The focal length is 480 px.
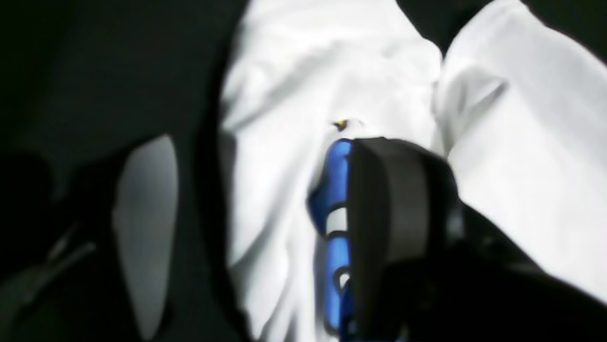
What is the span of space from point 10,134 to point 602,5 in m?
0.56

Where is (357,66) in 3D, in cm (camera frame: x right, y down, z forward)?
(3.1, -6.0, 28.5)

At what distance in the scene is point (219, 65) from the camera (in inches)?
10.44

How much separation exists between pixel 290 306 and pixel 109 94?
0.433 ft

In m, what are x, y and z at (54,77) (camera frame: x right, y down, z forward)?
(-0.115, -0.043, 0.217)

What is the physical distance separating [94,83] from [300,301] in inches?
5.58

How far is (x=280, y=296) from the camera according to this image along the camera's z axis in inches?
8.46

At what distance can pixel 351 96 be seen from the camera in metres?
0.28

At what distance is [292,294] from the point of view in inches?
8.50

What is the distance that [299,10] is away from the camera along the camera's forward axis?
29.3 cm

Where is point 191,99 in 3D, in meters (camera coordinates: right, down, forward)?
(-0.058, -0.037, 0.248)

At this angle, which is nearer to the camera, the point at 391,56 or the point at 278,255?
the point at 278,255

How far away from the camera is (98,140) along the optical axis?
21.5cm

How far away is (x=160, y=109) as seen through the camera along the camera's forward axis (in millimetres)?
237

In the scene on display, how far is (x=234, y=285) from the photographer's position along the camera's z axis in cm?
21.3

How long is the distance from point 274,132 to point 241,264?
0.07 m

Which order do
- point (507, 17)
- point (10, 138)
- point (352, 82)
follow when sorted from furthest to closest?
point (507, 17), point (352, 82), point (10, 138)

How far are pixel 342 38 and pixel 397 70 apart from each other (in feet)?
0.13

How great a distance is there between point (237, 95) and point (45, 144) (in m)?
0.10

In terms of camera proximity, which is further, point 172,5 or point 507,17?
point 507,17

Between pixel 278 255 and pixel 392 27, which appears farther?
pixel 392 27

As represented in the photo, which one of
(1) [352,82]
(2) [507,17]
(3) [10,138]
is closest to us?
(3) [10,138]

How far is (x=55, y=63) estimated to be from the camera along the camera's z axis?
220 millimetres
